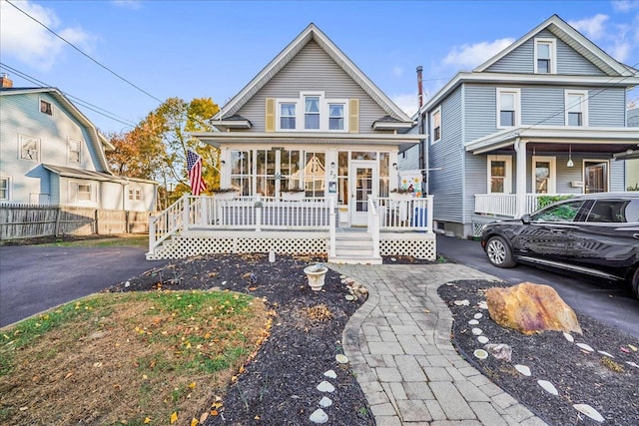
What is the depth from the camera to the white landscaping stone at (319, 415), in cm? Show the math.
Opposite edges: (309, 416), (328, 416)
Actual size across the line of sight: about 14.0 cm
Size in the image = 328 - 309 = 19 px
Focal length: about 280 px
Distance from the camera = focal length * actual size / size in the image = 280 * 14.0 / 19 = 206.3 cm
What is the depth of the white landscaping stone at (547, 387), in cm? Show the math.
Opposite edges: (540, 379), (557, 395)
Actual size across the line of sight: about 20.1 cm
Size in the image = sqrt((557 - 540)^2 + (395 - 379)^2) = 23 px
Distance from the camera = focal length * actual size / size in the image = 280 * 20.1 / 23 = 244.7 cm
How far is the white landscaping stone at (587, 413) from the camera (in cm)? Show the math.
Opposite edges: (574, 404), (604, 421)
Actual size across the line of sight: about 26.3 cm
Size in the image = sqrt((604 - 574)^2 + (421 - 404)^2) = 34 px
Distance from the camera = focal length * actual size / size in the image = 280 * 26.3 / 34 = 216.6 cm
